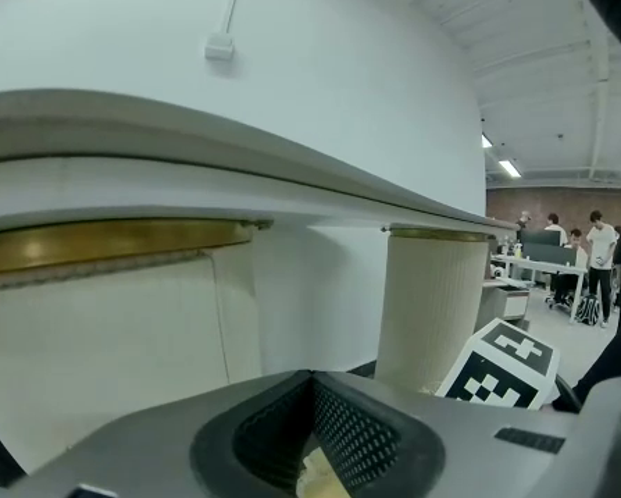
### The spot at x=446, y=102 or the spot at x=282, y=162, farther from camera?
The spot at x=446, y=102.

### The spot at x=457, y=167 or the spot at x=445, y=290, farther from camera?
The spot at x=457, y=167.

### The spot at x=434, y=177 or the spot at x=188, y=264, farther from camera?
The spot at x=434, y=177.

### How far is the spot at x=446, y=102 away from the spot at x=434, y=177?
0.584 m.

